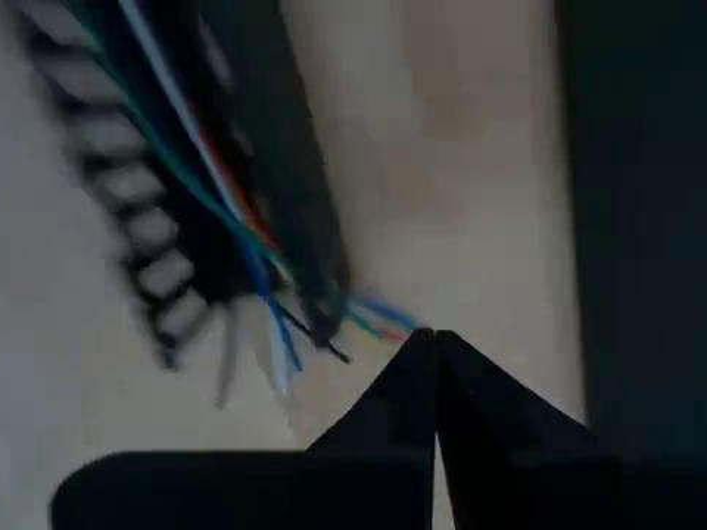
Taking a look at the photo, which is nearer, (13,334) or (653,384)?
(653,384)

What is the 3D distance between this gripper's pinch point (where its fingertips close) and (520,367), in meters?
0.08

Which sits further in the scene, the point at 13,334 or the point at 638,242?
the point at 13,334

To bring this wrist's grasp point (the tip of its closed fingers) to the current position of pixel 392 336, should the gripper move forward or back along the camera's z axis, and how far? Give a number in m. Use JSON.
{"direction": "forward", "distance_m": 0.071}

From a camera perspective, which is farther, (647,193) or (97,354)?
(97,354)

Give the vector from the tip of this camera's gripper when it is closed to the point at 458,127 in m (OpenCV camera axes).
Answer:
(0.014, -0.063, 0.042)

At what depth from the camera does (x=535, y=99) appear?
143 millimetres

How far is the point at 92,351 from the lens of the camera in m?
0.20

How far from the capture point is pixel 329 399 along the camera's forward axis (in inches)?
7.59

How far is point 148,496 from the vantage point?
38 mm

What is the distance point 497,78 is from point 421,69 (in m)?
0.02

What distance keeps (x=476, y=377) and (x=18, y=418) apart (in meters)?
0.22

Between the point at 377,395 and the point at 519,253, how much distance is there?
4.19 inches

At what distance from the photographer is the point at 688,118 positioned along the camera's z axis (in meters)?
0.13

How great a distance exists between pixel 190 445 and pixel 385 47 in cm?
17.7

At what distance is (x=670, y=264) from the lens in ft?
0.49

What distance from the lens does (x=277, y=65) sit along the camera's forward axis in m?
0.14

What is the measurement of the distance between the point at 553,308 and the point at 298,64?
0.392 ft

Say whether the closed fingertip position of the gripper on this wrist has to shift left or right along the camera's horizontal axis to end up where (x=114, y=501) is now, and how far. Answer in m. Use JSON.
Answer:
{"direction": "left", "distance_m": 0.038}

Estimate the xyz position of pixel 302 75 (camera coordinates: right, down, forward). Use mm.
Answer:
(-16, -59, 151)

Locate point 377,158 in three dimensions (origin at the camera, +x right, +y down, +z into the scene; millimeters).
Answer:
(8, -35, 156)

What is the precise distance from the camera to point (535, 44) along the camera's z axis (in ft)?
0.45

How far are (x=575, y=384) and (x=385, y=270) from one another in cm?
8.6

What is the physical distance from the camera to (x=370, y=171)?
0.519 ft

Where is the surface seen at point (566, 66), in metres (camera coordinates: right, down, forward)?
(0.064, -0.059, 0.138)
